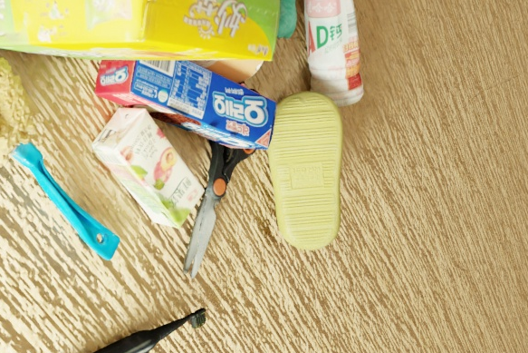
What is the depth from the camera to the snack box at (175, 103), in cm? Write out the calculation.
Opposite edges: (99, 62), (272, 130)
Physical size across the line of sight ≈ 18.7 cm
Size in the image = √((272 − 99)² + (130 − 62)²) = 186 px
Focal length ≈ 830 px
Depth = focal length × physical size / size in the image = 830 × 18.7 / 186 = 83.4 cm
